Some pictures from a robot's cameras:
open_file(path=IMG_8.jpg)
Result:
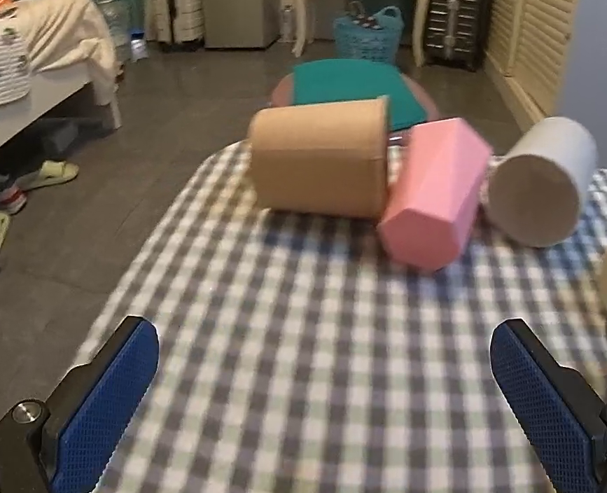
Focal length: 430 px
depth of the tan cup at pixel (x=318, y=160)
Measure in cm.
25.9
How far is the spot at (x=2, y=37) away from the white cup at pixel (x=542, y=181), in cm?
133.2
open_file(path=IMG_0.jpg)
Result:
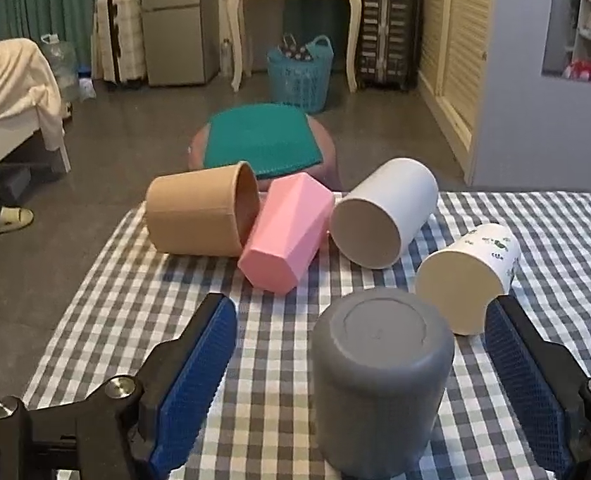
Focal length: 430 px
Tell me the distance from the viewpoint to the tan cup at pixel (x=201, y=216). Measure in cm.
35.4
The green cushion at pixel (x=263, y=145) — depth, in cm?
70.9
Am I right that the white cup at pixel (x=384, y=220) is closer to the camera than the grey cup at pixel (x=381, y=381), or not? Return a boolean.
false
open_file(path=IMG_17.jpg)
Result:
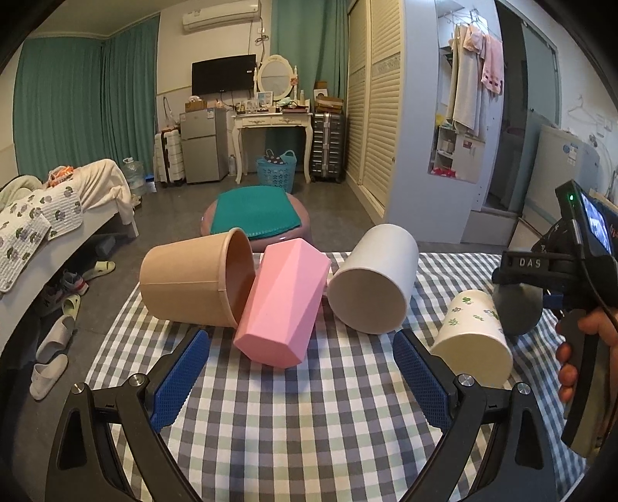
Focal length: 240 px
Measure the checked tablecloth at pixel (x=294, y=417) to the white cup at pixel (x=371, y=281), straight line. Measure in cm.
11.5
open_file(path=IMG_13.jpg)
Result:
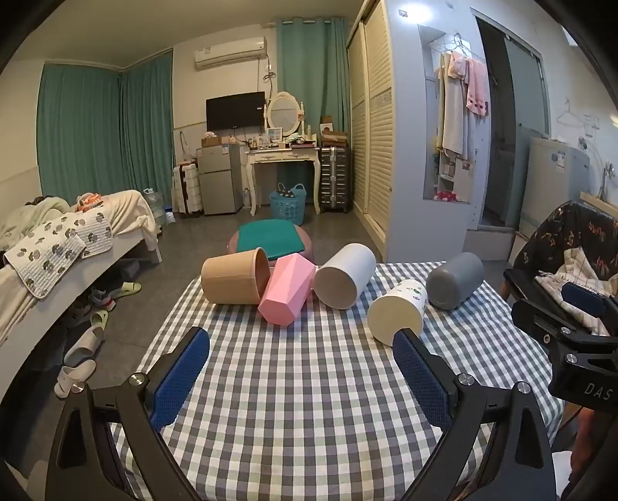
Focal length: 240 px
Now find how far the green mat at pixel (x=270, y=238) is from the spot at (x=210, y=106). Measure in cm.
259.8
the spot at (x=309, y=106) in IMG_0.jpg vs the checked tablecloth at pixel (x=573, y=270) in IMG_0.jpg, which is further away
spot at (x=309, y=106) in IMG_0.jpg
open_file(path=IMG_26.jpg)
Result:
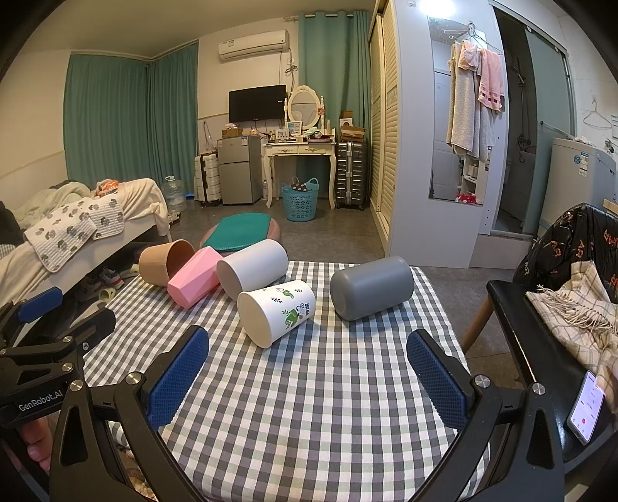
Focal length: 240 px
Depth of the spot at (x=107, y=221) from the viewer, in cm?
101.0
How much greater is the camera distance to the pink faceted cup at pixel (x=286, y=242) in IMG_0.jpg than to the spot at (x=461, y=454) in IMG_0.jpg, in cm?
11.2
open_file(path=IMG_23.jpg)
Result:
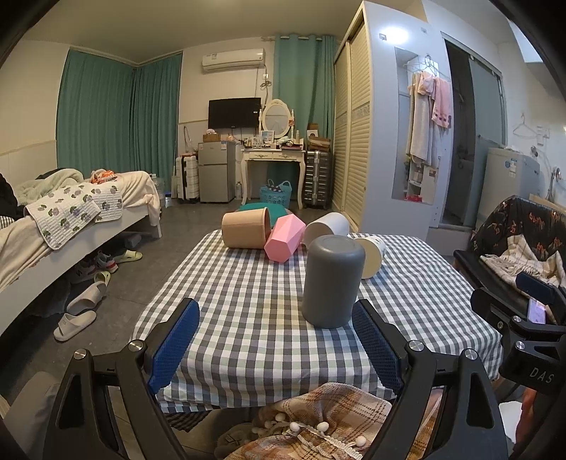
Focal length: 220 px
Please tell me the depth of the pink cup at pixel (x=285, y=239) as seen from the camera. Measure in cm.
38.7
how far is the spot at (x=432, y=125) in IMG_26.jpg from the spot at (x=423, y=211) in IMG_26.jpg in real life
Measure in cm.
50.6
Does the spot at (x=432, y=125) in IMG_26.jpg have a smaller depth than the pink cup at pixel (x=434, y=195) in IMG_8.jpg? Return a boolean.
false
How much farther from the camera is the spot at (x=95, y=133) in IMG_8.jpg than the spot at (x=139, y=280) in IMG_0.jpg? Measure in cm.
121.7
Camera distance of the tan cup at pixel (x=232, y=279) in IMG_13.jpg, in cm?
31.6
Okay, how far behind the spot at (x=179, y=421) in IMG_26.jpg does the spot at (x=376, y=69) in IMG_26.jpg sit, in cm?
148.8
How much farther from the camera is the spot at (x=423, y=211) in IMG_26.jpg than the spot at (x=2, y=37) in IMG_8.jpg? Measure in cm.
34.5
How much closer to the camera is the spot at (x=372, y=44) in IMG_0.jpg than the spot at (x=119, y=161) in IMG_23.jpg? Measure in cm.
35.0
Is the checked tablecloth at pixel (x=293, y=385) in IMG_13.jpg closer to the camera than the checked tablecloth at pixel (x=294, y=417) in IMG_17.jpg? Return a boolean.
false
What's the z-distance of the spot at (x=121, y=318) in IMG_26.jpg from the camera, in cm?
29.8
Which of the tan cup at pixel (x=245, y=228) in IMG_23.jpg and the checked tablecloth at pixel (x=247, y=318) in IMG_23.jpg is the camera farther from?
tan cup
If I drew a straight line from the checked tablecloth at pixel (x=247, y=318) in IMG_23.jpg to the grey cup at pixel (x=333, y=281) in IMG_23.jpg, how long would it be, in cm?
11.9
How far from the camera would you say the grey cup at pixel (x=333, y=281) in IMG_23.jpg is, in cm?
22.7
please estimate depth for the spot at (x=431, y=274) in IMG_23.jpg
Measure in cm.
35.1
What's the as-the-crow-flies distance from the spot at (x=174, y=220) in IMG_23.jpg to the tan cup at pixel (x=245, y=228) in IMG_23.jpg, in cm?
202.4
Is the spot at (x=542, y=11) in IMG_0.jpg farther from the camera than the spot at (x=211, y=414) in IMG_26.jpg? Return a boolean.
true
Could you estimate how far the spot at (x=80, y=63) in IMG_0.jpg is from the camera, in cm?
290.7
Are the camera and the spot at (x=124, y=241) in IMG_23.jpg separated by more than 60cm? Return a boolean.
true
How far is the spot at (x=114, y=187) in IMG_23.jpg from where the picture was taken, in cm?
110.2
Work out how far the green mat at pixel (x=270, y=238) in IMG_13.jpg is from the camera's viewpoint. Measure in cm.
69.4
